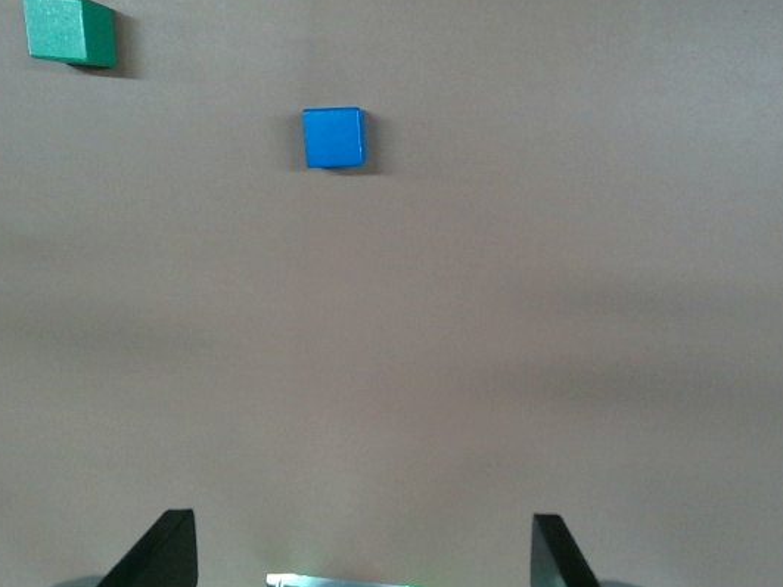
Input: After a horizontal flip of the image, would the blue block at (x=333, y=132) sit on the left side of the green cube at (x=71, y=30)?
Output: yes
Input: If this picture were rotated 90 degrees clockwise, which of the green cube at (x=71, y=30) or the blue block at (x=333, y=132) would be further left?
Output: the blue block
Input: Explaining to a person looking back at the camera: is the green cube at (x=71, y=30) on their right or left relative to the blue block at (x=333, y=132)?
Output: right
